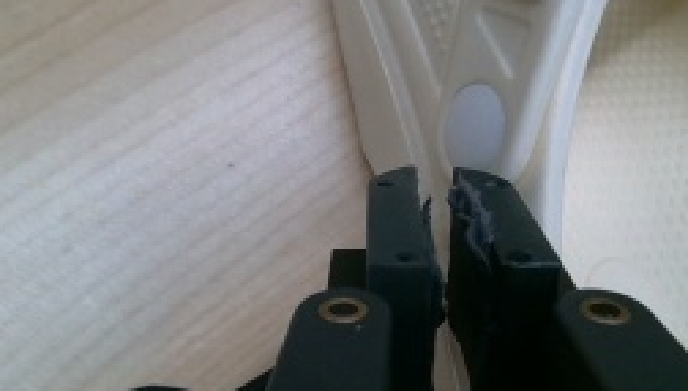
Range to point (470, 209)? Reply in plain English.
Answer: 8.3 centimetres, roughly.
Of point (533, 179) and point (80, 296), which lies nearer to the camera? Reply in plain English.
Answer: Looks like point (533, 179).
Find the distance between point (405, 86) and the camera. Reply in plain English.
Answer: That's 11.3 centimetres.
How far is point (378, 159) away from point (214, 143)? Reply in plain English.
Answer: About 4.1 centimetres.
